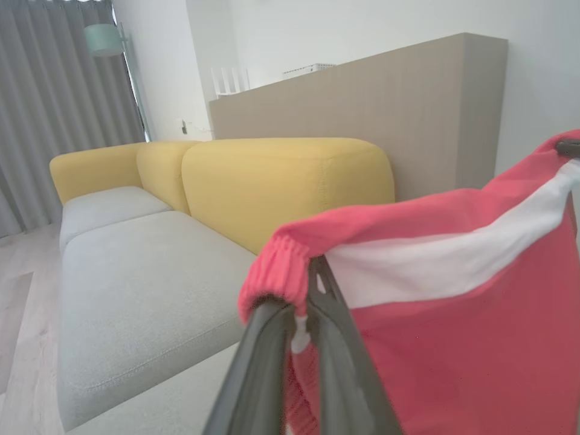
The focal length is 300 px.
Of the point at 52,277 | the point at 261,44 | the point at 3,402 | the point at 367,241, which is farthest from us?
the point at 52,277

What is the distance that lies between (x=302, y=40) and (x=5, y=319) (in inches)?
76.63

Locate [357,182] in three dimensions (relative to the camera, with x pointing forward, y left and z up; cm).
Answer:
(74.4, -17.0, 8.7)

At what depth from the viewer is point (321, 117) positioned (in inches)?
42.36

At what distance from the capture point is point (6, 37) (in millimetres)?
2640

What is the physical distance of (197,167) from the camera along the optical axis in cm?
137.2

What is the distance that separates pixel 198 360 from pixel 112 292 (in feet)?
1.150

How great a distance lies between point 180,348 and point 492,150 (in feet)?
3.033

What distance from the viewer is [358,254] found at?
11.4 cm

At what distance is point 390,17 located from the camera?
0.979m

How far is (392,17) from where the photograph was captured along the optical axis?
976 mm

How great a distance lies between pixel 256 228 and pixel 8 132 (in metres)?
3.195

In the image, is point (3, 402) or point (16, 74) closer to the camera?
point (3, 402)

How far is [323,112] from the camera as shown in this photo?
1.059 meters

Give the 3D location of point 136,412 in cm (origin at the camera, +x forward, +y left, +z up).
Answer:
(42.4, 22.9, -29.1)

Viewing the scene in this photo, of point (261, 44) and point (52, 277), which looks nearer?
point (261, 44)

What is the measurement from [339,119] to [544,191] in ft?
2.935

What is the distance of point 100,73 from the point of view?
10.262ft

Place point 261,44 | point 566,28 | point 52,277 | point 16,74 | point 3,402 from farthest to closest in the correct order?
point 16,74 > point 52,277 > point 261,44 > point 3,402 > point 566,28

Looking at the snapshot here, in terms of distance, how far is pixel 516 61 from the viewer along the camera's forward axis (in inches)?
28.35

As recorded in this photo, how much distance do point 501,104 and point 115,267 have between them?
1.209 m

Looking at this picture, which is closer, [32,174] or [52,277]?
[52,277]

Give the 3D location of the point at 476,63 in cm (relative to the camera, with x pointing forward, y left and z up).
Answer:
(67.2, -43.2, 35.8)
